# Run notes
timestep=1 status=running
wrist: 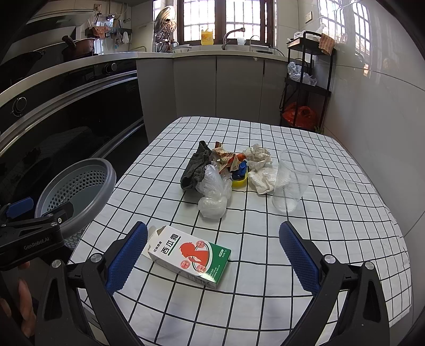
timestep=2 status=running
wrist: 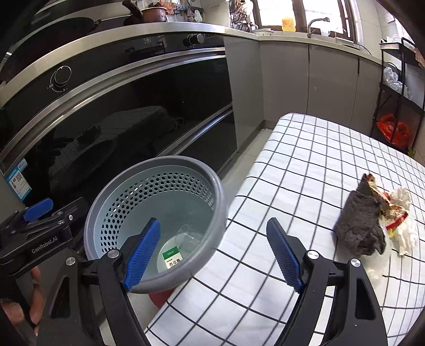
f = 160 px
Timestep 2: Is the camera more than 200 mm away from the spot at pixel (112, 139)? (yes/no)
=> yes
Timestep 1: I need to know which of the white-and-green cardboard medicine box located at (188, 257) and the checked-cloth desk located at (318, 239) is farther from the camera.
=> The checked-cloth desk, I'd say.
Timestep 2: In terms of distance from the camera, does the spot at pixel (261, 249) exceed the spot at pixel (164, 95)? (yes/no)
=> no
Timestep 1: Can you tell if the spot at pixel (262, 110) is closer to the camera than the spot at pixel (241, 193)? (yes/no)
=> no
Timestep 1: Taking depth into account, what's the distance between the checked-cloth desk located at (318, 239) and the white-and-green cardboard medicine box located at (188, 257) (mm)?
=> About 211 mm apart.
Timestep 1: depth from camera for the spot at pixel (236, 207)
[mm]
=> It's about 283 mm away.
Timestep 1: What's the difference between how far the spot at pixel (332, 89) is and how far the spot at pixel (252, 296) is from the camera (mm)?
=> 469 mm more distance.
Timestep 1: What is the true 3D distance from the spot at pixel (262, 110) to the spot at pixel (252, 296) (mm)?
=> Around 1284 mm, point to point.
